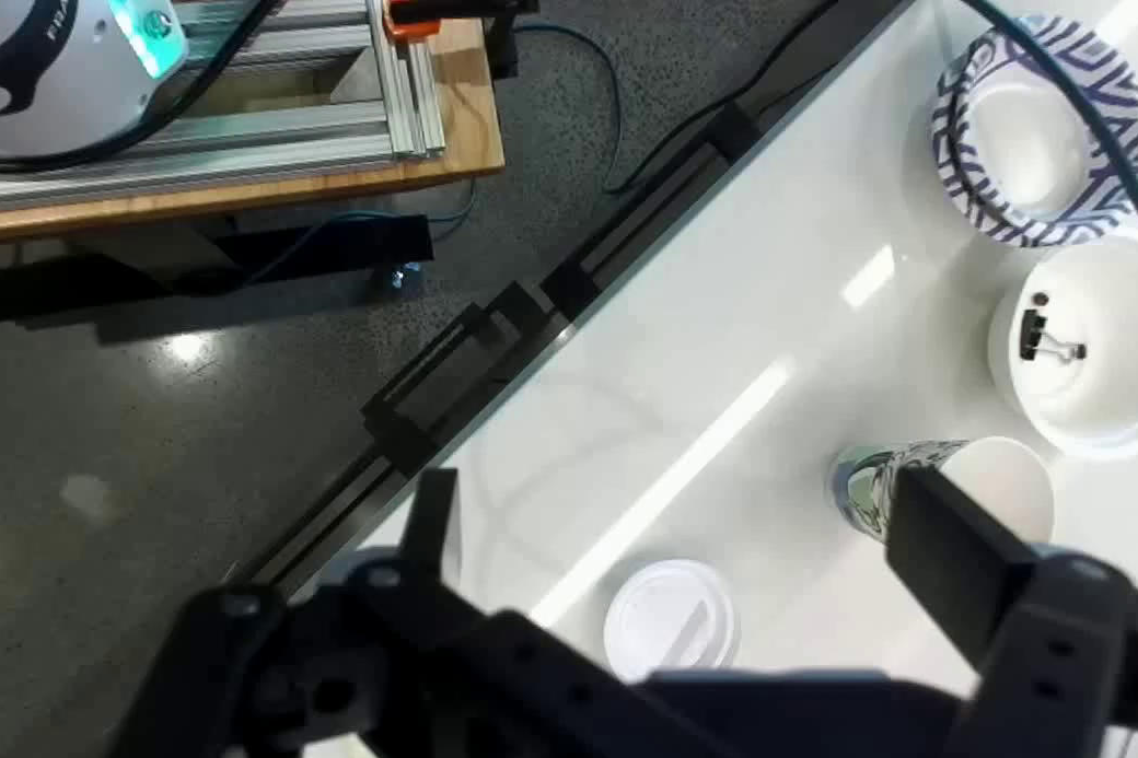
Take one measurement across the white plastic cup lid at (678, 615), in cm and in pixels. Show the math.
Physical size ≈ 8.8 cm
Edges: (604, 628), (734, 607)
Size in the image = √((734 − 604)² + (628 − 607)²) = 132 px
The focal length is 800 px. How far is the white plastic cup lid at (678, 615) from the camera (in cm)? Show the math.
Distance = focal length × physical size ÷ size in the image = 800 × 8.8 ÷ 132 = 53.3 cm
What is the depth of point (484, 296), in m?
1.360
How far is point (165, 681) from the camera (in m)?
0.095
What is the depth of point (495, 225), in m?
1.361
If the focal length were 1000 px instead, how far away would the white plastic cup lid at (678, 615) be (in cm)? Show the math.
Distance = focal length × physical size ÷ size in the image = 1000 × 8.8 ÷ 132 = 66.7 cm
